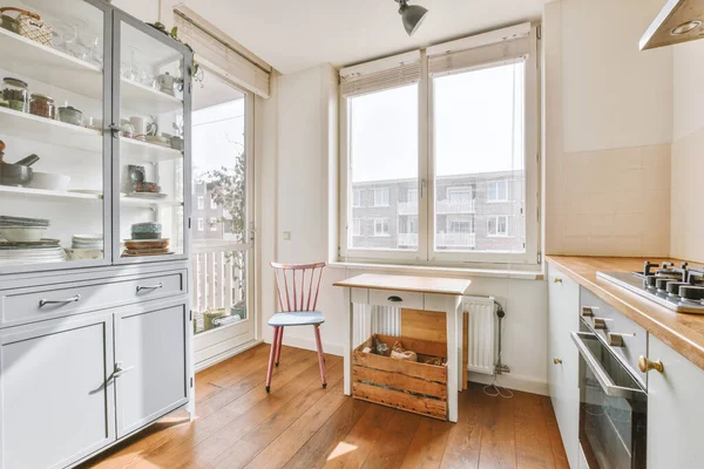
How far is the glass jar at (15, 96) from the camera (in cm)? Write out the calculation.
Edge pixels: (14, 77), (14, 109)
Physical span ≈ 13.9 cm
Span in the image = 109 − 77 = 32 px
Focal length ≈ 320 px
Depth = focal length × physical span / span in the image = 320 × 13.9 / 32 = 139.0 cm
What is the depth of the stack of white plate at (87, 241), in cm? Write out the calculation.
Edge pixels: (71, 241), (103, 242)
Physical span ≈ 15.2 cm
Span in the image = √((103 − 71)² + (242 − 241)²) = 32 px
Depth = focal length × physical span / span in the image = 320 × 15.2 / 32 = 152.0 cm
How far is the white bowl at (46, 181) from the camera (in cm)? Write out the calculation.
Edge pixels: (30, 179), (69, 183)
Physical span ≈ 17.9 cm
Span in the image = √((69 − 30)² + (183 − 179)²) = 39 px
Depth = focal length × physical span / span in the image = 320 × 17.9 / 39 = 146.9 cm
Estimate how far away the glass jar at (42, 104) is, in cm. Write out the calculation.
Edge pixels: (29, 107), (55, 107)
Physical span ≈ 11.6 cm
Span in the image = 55 − 29 = 26 px
Depth = focal length × physical span / span in the image = 320 × 11.6 / 26 = 142.8 cm
